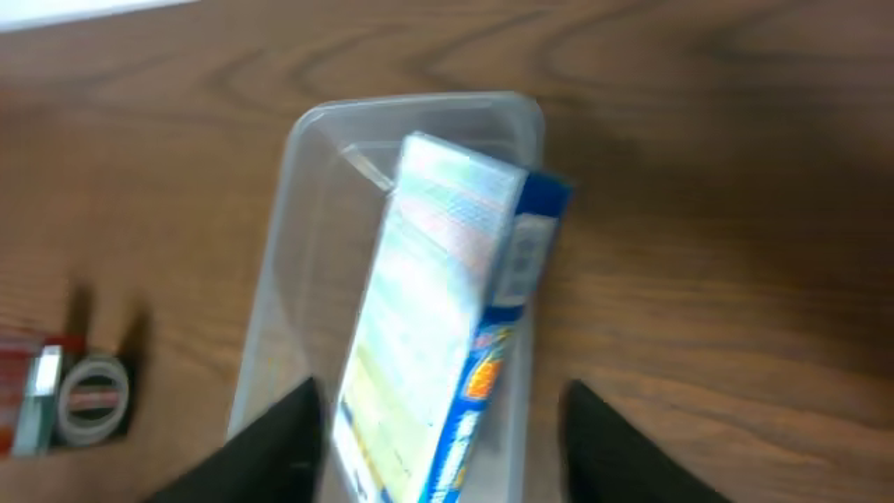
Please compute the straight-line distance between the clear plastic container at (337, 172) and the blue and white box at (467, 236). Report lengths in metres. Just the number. 0.09
